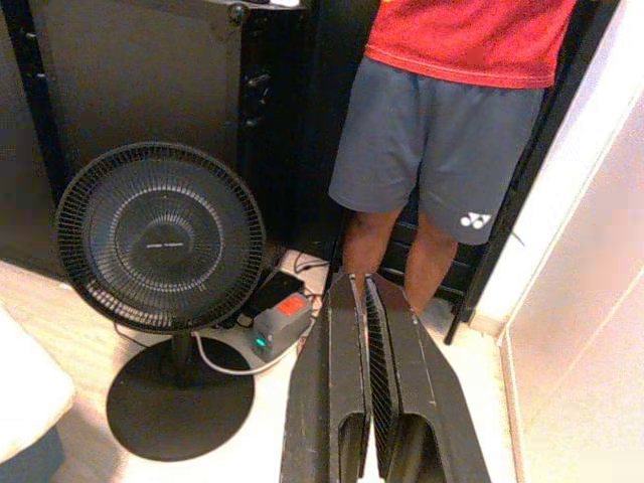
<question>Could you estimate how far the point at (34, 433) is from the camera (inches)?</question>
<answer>19.7 inches.</answer>
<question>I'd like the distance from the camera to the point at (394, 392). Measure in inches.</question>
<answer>2.8 inches.</answer>
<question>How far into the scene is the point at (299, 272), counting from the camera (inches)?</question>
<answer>54.9 inches.</answer>
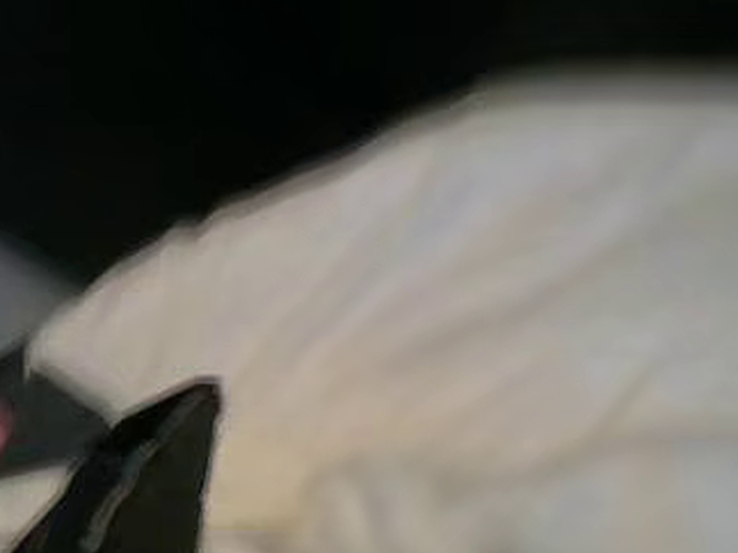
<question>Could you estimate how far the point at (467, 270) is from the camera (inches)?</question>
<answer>12.0 inches.</answer>
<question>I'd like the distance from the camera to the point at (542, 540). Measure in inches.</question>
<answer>9.0 inches.</answer>
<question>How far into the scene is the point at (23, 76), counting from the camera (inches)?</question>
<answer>33.7 inches.</answer>
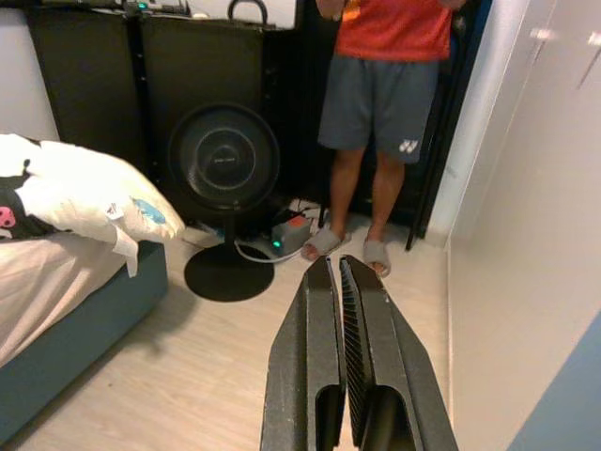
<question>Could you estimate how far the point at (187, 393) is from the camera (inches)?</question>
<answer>39.0 inches.</answer>
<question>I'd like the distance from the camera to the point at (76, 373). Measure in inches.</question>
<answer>36.8 inches.</answer>
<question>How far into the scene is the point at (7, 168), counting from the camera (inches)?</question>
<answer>31.0 inches.</answer>
